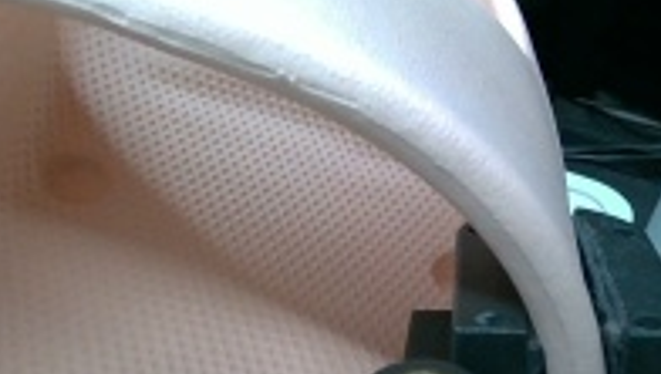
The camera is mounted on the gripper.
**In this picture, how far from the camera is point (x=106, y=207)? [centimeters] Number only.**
17.4

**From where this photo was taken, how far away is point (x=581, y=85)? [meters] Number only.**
2.186

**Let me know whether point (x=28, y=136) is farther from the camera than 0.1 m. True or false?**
true

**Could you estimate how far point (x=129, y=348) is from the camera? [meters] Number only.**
0.167

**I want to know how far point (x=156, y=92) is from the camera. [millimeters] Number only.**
176

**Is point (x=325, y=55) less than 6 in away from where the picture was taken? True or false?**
true

